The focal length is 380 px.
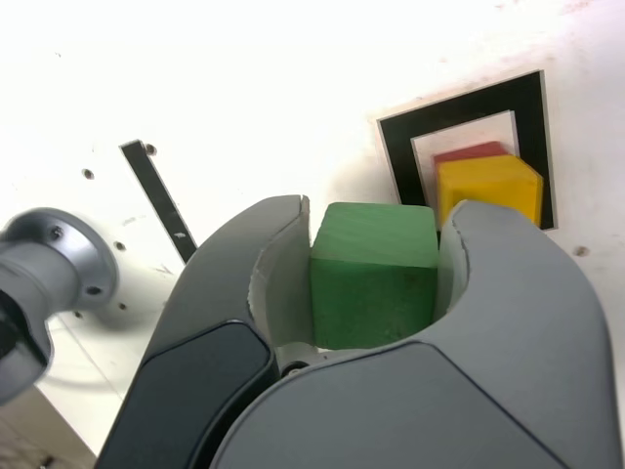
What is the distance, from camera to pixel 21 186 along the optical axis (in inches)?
12.77

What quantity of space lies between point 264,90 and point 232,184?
73 millimetres

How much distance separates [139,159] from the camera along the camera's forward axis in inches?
11.55

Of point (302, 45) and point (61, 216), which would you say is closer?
point (302, 45)

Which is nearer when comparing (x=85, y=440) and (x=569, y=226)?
(x=569, y=226)

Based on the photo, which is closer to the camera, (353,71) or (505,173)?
(505,173)

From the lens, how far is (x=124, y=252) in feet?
1.109

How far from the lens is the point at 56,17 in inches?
10.04

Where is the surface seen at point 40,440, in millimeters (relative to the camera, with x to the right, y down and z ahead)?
(-1376, 1049, 1934)

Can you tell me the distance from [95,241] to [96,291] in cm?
4.9

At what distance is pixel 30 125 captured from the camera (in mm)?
296

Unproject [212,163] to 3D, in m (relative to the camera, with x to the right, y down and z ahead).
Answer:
(-0.073, -0.053, 0.285)

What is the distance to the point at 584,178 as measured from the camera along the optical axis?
0.800ft

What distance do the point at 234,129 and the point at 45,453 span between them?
2.493m

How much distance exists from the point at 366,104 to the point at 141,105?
0.161 m

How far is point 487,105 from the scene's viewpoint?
234mm

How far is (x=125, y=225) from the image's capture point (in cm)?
32.4

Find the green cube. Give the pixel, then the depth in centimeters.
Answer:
[374, 273], 11.3 centimeters
